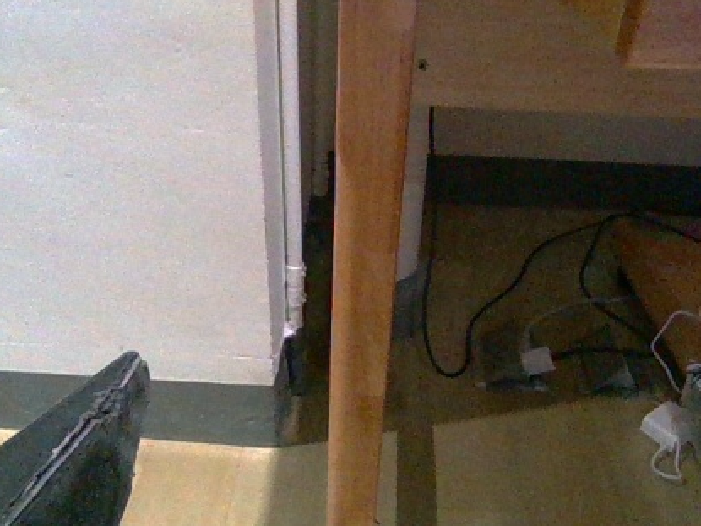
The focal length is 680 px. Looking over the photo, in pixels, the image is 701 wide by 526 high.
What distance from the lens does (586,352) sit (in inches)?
47.28

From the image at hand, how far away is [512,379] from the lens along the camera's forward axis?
1.14 metres

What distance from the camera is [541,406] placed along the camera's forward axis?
3.570 feet

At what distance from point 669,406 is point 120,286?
831mm

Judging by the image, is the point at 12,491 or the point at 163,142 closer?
the point at 12,491

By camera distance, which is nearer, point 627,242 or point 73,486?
point 73,486

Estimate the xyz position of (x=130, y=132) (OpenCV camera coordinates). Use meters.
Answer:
(-0.224, -0.133, 0.684)

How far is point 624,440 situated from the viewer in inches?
40.54

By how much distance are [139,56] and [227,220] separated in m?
0.20

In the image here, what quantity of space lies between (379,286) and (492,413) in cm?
72.1

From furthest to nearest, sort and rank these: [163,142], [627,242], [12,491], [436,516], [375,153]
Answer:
[627,242] > [436,516] > [163,142] > [375,153] > [12,491]

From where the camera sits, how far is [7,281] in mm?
787

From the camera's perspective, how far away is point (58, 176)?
27.98 inches

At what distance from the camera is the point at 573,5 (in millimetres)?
342

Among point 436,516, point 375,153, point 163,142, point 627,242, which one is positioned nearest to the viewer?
point 375,153

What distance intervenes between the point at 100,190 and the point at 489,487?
64.4 cm

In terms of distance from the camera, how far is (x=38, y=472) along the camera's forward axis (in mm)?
75

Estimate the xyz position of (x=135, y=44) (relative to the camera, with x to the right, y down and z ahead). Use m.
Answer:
(-0.203, -0.207, 0.633)

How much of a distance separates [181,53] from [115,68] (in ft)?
0.22

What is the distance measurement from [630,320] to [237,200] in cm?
87.9

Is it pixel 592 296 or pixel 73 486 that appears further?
pixel 592 296

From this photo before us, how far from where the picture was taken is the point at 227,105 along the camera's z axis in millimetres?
671

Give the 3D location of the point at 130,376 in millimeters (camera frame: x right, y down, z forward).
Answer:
(-31, 16, 95)
